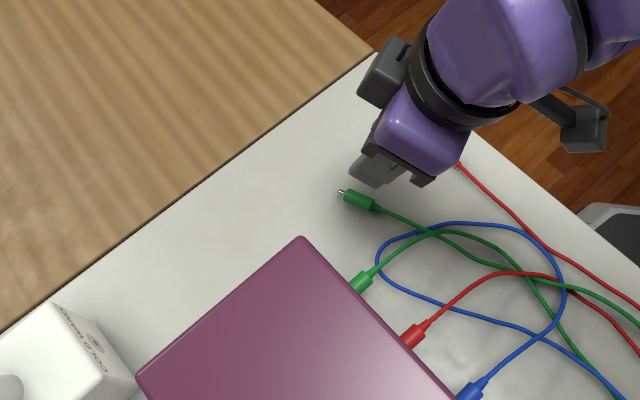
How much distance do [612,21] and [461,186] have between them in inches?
12.90

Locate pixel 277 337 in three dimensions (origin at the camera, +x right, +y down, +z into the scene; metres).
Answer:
(-0.028, 0.091, 0.351)

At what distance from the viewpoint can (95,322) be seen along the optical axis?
492 mm

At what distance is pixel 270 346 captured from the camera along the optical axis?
34.9 cm

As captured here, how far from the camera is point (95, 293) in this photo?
0.504 metres

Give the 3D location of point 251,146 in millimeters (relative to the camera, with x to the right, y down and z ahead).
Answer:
(-72, -57, 558)

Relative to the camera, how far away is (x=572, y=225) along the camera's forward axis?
489 mm

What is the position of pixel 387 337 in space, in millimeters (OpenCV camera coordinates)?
(44, 90, 345)

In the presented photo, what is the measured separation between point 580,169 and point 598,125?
47.74 inches

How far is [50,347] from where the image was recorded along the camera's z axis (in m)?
0.409

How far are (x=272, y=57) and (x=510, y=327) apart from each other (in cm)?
38.1

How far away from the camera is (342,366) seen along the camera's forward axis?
13.37 inches

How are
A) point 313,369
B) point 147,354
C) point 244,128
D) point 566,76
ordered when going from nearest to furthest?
point 566,76 < point 313,369 < point 147,354 < point 244,128

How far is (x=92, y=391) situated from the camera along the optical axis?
0.399 meters

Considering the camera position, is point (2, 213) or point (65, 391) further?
point (2, 213)

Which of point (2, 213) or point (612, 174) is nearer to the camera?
point (2, 213)

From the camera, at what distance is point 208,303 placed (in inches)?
19.27

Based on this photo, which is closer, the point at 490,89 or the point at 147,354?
the point at 490,89

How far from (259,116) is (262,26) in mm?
127

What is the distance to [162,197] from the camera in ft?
1.776

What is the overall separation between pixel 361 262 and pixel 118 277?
0.768ft

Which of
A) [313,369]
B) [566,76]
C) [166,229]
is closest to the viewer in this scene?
[566,76]

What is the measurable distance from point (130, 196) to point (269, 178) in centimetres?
14.5
